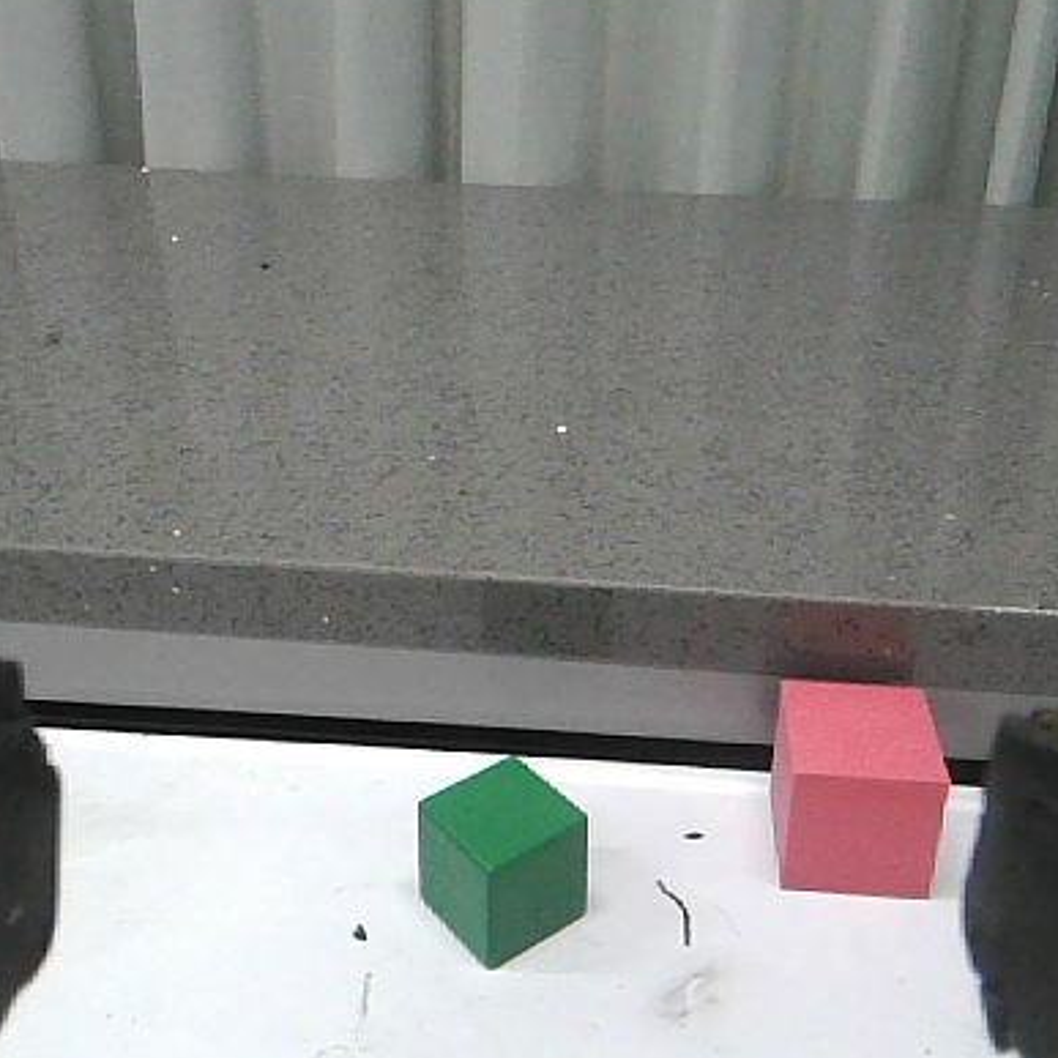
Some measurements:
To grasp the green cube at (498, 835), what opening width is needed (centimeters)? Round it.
Approximately 7 cm.

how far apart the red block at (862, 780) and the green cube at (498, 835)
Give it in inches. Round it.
That's roughly 6 in.

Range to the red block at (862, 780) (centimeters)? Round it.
52 cm, roughly.

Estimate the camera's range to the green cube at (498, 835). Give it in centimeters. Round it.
Looks like 50 cm.

